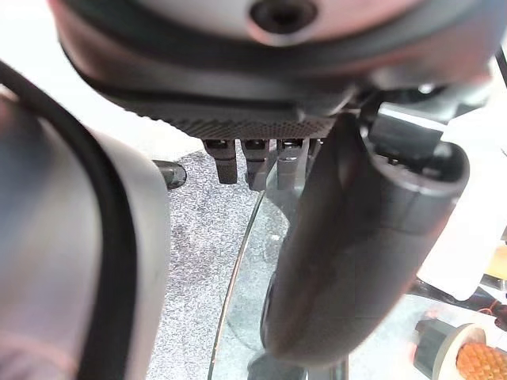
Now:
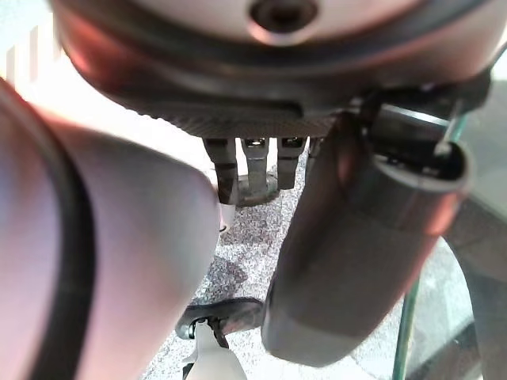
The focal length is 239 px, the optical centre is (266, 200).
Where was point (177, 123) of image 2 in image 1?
on the gripper
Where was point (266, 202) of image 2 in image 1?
[174, 188]
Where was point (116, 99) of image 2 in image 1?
on the gripper
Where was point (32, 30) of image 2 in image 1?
out of view
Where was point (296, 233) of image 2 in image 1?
on the gripper
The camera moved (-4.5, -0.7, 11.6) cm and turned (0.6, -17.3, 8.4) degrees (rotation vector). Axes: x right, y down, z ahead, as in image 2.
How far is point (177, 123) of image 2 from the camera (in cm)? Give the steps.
Same point in image 1: it moves with the camera, so can't triangulate
Depth: about 7.3 cm
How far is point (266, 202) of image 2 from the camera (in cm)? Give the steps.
Same point in image 1: (174, 188)
Lens distortion: small
Without the rotation = (174, 188) rotated by (-0.6, 17.3, -8.4) degrees = (250, 199)
Shift in x = 250 - 266 = -16 px
Pixels from centre = 250 - 266 = -16 px
Depth = (focal length * move right - pixels from centre * move ahead) / shift = (239 * (-4.5) - (-16) * 11.6) / (-16) = (-1075.5 - (-185.6)) / (-16) = -889.9 / (-16) = 55.6 cm
